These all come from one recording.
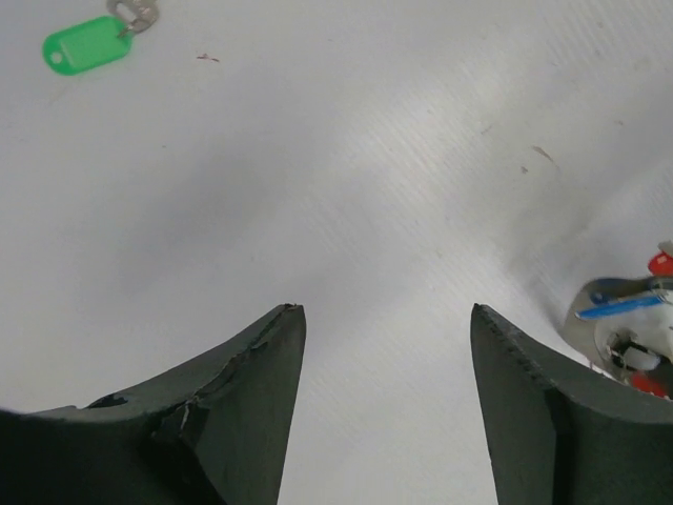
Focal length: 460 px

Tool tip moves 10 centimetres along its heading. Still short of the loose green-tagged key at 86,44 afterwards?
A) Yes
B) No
A) Yes
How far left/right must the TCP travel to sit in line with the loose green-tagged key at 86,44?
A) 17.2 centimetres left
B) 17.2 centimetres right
A) 17.2 centimetres left
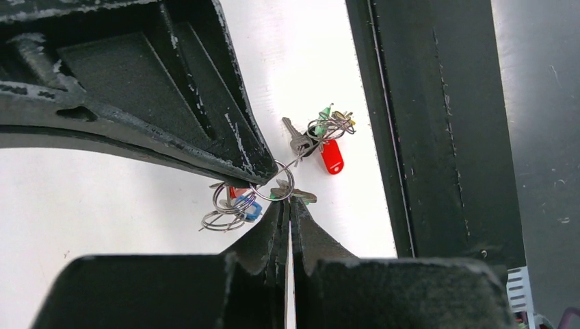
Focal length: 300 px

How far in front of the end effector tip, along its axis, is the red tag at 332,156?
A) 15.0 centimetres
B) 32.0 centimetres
A) 15.0 centimetres
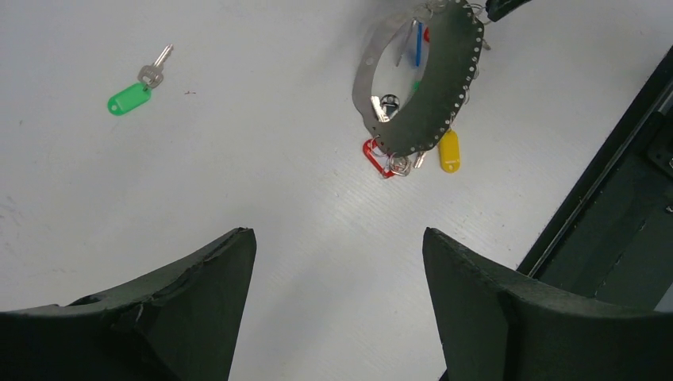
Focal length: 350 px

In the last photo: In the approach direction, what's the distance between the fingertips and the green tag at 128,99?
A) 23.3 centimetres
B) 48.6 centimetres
A) 23.3 centimetres
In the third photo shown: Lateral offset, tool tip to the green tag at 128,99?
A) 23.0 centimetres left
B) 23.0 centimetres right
A) 23.0 centimetres left
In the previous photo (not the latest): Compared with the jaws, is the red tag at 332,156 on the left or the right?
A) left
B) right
B) right
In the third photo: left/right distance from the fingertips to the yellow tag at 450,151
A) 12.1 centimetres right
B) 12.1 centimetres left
A) 12.1 centimetres right
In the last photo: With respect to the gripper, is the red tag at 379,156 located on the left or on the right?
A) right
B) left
A) right
